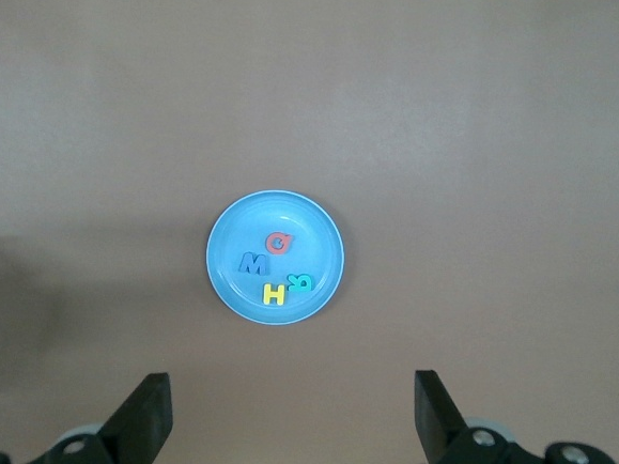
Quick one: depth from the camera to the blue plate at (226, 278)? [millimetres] 612mm
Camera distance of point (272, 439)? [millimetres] 663mm
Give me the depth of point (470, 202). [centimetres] 60.3cm
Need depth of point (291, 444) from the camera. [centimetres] 66.3cm
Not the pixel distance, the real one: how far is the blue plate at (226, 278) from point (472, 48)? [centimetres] 48.2cm
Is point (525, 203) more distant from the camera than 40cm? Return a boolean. true
